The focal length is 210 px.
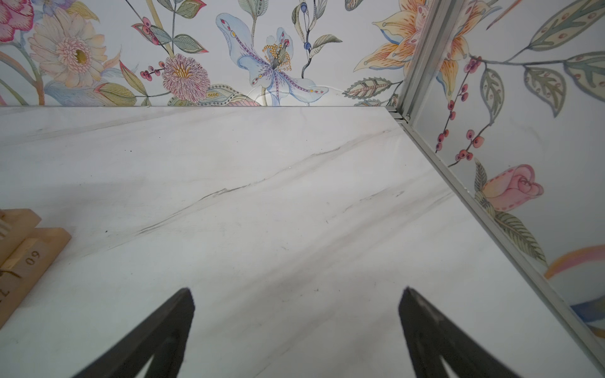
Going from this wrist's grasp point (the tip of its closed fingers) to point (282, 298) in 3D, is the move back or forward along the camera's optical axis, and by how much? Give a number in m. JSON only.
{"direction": "forward", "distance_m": 0.079}

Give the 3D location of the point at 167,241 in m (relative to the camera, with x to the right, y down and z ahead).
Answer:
(-0.124, 0.057, 0.205)

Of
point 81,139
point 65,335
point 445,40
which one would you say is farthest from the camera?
point 445,40

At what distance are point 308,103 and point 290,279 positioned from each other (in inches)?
14.90

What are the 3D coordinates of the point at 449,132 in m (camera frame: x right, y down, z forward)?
(0.271, -0.077, 0.371)

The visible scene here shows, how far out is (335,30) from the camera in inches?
15.57

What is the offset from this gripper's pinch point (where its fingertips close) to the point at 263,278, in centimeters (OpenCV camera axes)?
(-2.7, 3.0, 8.9)

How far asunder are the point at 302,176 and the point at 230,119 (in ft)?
0.616

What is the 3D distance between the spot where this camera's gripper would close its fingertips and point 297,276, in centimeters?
9.7

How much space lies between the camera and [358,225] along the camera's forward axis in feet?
0.741

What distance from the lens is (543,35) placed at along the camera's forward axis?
24.0 centimetres

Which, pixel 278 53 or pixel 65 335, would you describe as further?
pixel 278 53

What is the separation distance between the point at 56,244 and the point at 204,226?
12.4cm

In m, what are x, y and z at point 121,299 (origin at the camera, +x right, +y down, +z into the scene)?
(-0.138, 0.090, 0.168)

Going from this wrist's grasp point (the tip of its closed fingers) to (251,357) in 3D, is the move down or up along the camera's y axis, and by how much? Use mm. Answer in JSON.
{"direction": "down", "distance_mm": 65}

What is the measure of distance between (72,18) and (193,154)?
0.327 m

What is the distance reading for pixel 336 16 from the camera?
0.383m

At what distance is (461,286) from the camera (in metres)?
0.184

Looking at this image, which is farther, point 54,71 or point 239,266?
point 54,71

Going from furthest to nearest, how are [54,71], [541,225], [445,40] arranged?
[54,71] > [445,40] > [541,225]

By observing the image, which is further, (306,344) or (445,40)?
(445,40)

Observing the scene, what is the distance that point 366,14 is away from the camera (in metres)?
0.380

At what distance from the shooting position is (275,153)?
0.311 meters

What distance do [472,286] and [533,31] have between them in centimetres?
28.8

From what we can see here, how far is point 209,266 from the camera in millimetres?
190

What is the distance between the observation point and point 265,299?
0.566 ft

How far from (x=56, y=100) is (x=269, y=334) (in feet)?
1.965
